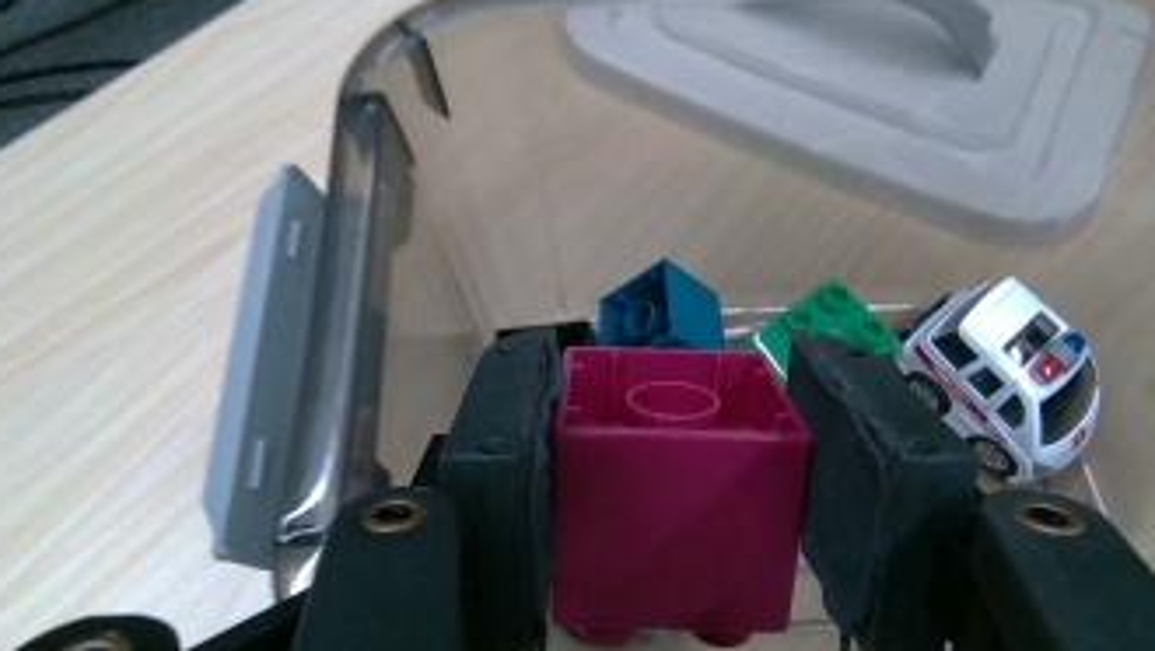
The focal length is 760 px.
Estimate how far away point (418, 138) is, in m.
0.18
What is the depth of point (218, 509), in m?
0.14
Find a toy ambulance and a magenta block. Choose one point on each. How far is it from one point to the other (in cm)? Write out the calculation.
Toy ambulance: pixel (1002, 369), depth: about 22.8 cm
Magenta block: pixel (673, 498), depth: about 9.0 cm
Offset in the image plane: about 11.2 cm
Depth offset = 22.8 - 9.0 = 13.8 cm
Total distance = sqrt(offset in the image plane^2 + depth offset^2) = sqrt(11.2^2 + 13.8^2) = 17.8 cm
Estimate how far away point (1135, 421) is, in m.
0.27
